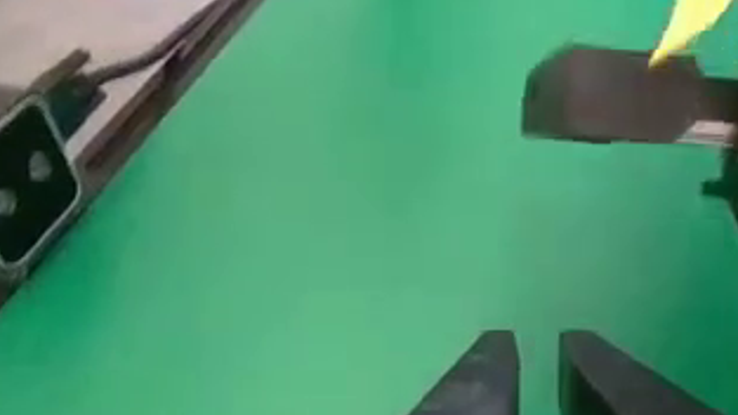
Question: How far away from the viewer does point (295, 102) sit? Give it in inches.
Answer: 13.2

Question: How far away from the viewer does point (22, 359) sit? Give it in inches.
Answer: 9.5

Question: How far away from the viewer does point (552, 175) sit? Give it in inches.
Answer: 11.7

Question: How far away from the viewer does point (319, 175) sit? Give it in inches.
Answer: 11.8

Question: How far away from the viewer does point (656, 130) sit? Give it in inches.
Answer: 6.6

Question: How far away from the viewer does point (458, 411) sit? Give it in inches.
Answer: 3.0

